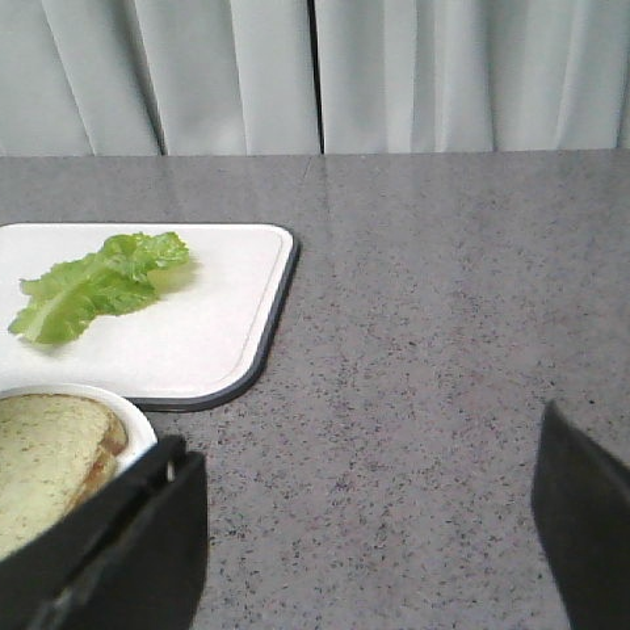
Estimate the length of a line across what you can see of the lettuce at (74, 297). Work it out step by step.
True span ≈ 14.6 cm
Opposite edges: (10, 329), (184, 244)
Span in pixels = sqrt((184 - 10)^2 + (329 - 244)^2) = 194 px
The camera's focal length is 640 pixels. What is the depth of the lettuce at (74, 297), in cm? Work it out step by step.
Distance = focal length * true span / span in pixels = 640 * 14.6 / 194 = 48.2 cm
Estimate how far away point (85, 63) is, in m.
0.723
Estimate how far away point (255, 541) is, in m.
0.341
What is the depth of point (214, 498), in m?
0.365
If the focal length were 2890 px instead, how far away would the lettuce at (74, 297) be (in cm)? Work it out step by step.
Distance = focal length * true span / span in pixels = 2890 * 14.6 / 194 = 217.5 cm
